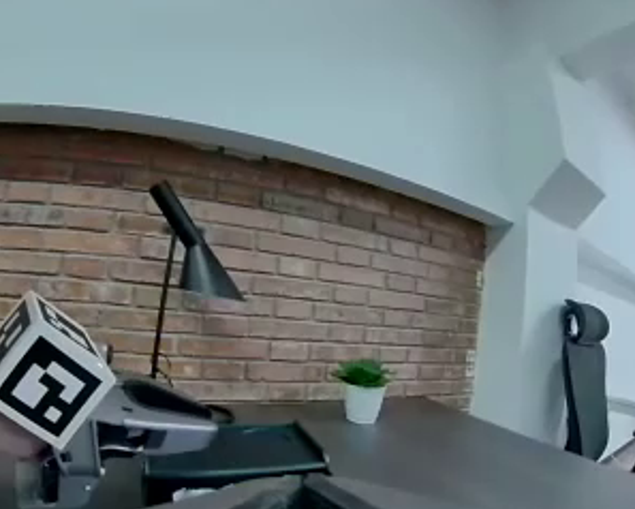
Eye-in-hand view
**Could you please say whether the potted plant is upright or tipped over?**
Upright

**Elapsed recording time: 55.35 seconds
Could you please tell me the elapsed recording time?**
55.35 seconds

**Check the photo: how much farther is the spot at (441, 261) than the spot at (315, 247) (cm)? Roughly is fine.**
19cm

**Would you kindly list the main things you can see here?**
Lamp, potted plant, desk, black tray, marker cube, office chair

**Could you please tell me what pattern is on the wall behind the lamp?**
Reddish-brown brickwork

